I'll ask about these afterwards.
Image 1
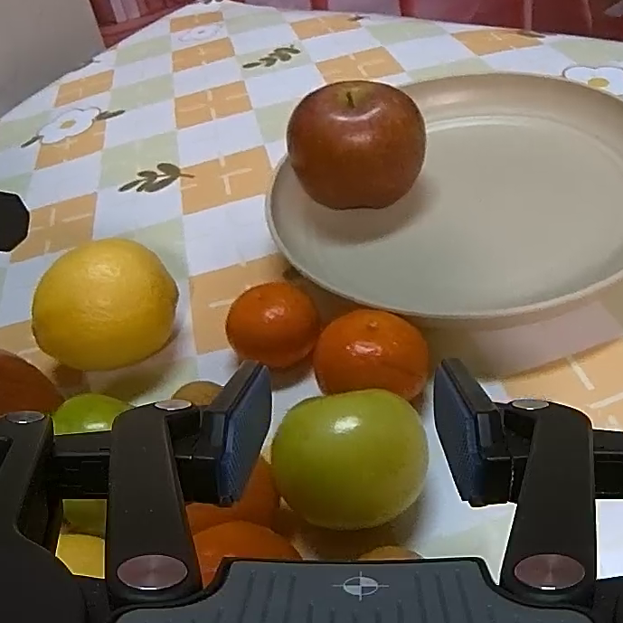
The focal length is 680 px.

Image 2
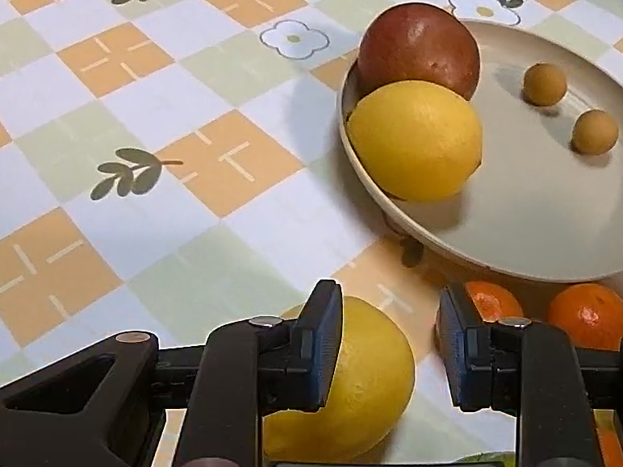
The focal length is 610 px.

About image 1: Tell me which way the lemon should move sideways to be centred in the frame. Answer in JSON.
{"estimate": "right"}
